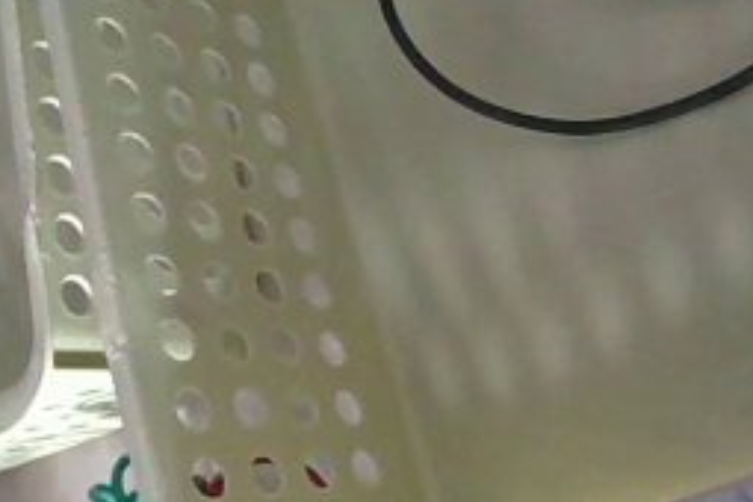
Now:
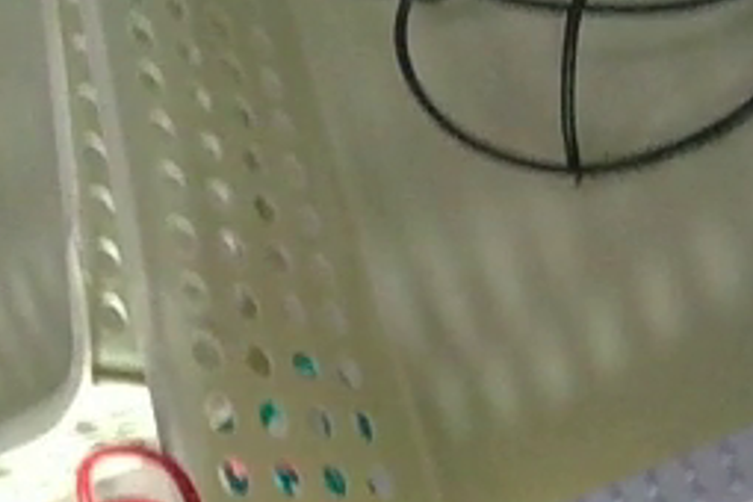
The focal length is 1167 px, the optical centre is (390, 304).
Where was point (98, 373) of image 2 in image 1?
[62, 360]
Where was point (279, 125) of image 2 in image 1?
[255, 74]
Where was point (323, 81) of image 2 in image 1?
[303, 22]
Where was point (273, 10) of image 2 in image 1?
out of view
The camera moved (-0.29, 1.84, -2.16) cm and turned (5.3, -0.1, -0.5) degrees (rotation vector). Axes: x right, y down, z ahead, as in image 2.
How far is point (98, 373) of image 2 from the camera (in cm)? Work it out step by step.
Match in image 1: (62, 360)
Lens distortion: small
Corrected for the turn = (62, 360) rotated by (-5.3, 0.1, 0.5) degrees = (60, 466)
Parallax in y = 466 - 373 = 93 px
Pixels from centre = 466 - 304 = 162 px
Depth = (focal length · move down - pixels from centre · move ahead) / parallax = (1167 · 1.84 - 162 · (-2.16)) / 93 = (2147.28 - (-349.92)) / 93 = 2497.2 / 93 = 26.9 cm
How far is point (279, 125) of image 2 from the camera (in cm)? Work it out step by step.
Match in image 1: (255, 74)
Lens distortion: small
Corrected for the turn = (255, 74) rotated by (-5.3, 0.1, 0.5) degrees = (260, 183)
Parallax in y = 183 - 125 = 58 px
Pixels from centre = 183 - 304 = -121 px
Depth = (focal length · move down - pixels from centre · move ahead) / parallax = (1167 · 1.84 - (-121) · (-2.16)) / 58 = (2147.28 - 261.36) / 58 = 1885.92 / 58 = 32.5 cm
